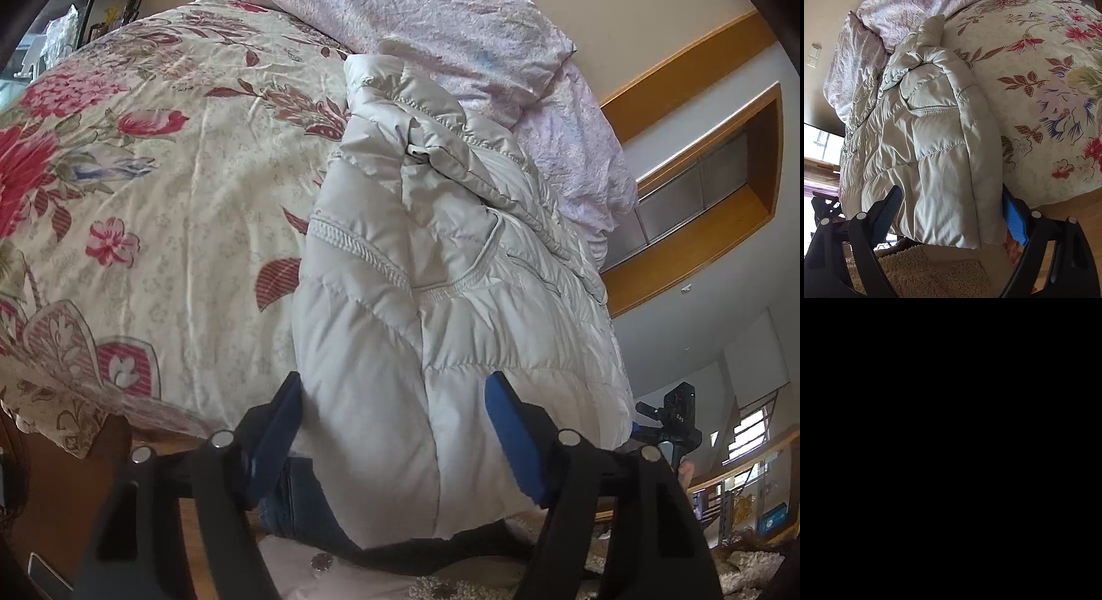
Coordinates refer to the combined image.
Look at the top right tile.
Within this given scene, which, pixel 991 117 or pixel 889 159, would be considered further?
pixel 889 159

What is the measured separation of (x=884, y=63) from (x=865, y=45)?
13.6 centimetres

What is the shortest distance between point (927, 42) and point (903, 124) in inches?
6.20

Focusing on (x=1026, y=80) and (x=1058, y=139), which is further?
(x=1026, y=80)

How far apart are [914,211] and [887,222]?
4.8cm

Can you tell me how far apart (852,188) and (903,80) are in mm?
283

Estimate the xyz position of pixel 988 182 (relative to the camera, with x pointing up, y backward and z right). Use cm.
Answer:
(-2.5, -10.2, 2.7)

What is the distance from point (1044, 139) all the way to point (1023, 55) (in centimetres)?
10.9

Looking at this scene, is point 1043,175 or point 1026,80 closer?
point 1043,175

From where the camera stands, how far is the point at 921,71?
188mm

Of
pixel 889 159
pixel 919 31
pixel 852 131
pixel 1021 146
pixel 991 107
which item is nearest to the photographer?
pixel 1021 146

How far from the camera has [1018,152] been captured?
0.114 meters

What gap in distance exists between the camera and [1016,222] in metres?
0.074

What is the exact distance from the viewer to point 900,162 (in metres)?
0.170

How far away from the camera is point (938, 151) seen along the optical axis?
5.14 inches

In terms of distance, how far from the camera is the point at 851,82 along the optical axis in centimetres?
50.9

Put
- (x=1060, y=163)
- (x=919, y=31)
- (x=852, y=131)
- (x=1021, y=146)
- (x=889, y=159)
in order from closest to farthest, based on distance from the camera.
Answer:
(x=1060, y=163)
(x=1021, y=146)
(x=889, y=159)
(x=919, y=31)
(x=852, y=131)

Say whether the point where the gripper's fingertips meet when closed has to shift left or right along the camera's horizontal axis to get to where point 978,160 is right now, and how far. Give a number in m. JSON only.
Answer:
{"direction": "right", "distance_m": 0.022}

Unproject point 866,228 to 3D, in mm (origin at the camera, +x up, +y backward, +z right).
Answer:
(-47, -61, -50)

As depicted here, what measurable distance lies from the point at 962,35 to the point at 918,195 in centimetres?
29.4

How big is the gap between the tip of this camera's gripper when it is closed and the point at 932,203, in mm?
23

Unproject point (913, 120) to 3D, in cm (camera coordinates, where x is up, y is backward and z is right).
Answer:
(3.7, -17.5, -5.1)

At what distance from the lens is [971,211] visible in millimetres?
99

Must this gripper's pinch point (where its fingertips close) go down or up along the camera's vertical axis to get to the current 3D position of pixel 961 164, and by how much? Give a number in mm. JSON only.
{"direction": "up", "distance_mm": 25}

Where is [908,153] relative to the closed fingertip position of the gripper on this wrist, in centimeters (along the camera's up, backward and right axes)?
(3.1, -3.9, -5.1)

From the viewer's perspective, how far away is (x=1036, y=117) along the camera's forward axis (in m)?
0.110

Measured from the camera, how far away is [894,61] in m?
0.219
